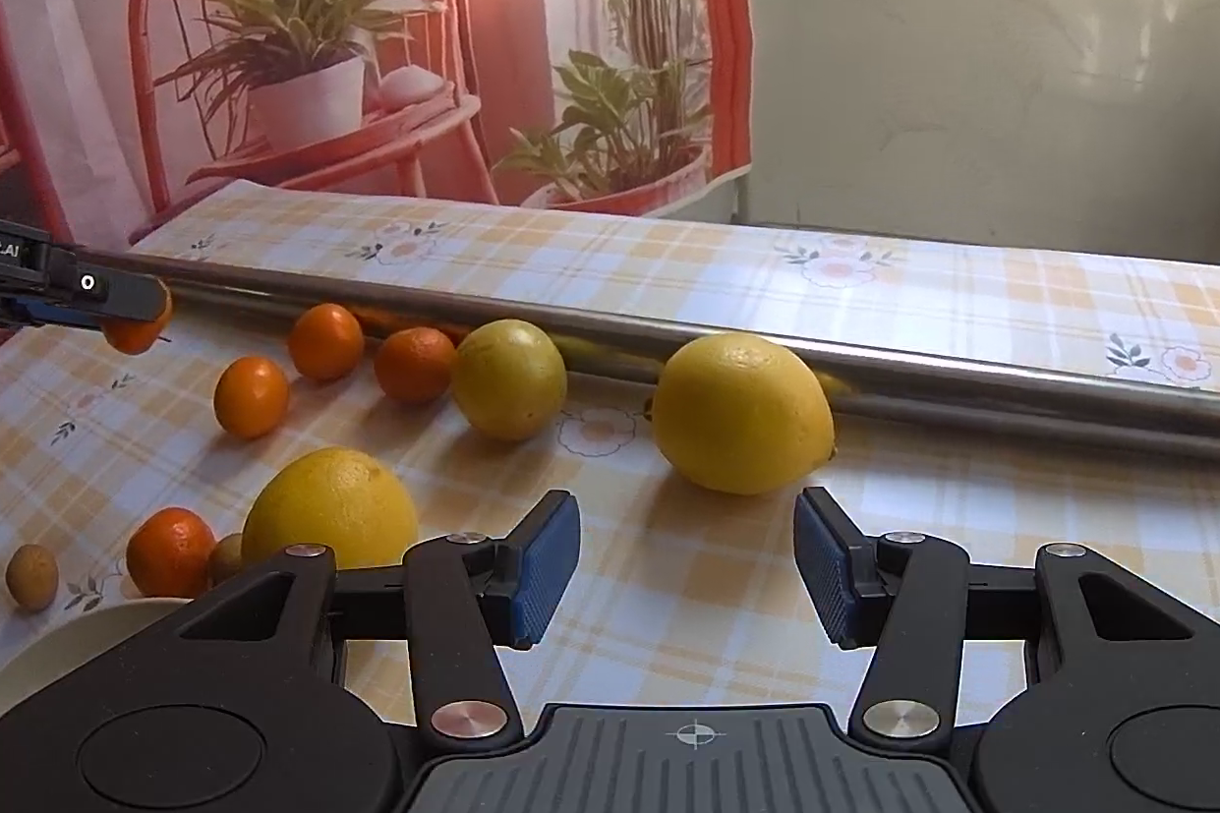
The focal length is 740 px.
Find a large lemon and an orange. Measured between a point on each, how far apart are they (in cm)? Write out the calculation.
Large lemon: at (739, 415), depth ≈ 23.3 cm
Orange: at (412, 366), depth ≈ 30.0 cm
Difference across the image ≈ 13.4 cm
Depth difference = 30.0 - 23.3 = 6.7 cm
Distance = √(difference across the image² + depth difference²) = √(13.4² + 6.7²) = 15.0 cm
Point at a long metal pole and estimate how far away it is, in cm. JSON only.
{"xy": [1067, 410], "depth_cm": 24.8}
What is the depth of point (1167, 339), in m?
0.309
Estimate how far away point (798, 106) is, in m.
1.291
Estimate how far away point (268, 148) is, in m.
0.708
